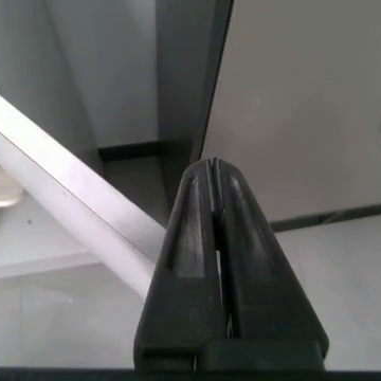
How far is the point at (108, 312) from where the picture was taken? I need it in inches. 34.7in
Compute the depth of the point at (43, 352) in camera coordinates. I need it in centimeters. 84.2cm
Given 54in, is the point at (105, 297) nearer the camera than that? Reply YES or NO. YES
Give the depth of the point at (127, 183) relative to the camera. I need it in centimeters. 101.8cm
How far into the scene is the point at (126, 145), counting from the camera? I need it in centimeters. 97.2cm
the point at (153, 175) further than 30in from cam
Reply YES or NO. YES
